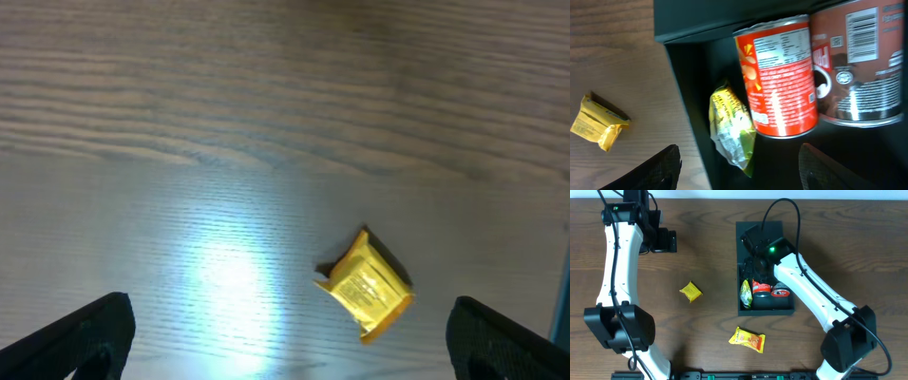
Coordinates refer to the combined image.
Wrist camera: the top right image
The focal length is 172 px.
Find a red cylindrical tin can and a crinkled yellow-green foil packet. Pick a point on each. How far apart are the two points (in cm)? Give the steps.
Red cylindrical tin can: pixel (781, 76), depth ~ 14.0 cm
Crinkled yellow-green foil packet: pixel (732, 129), depth ~ 19.1 cm
Gap in the image plane ~ 6.8 cm
Depth gap = 19.1 - 14.0 = 5.1 cm
Distance = sqrt(gap in the image plane**2 + depth gap**2) = sqrt(6.8**2 + 5.1**2) = 8.5 cm
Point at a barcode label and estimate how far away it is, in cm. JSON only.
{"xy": [858, 58], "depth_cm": 12.9}
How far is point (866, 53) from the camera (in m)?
0.127
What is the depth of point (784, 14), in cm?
12.8
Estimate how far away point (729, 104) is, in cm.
18.1
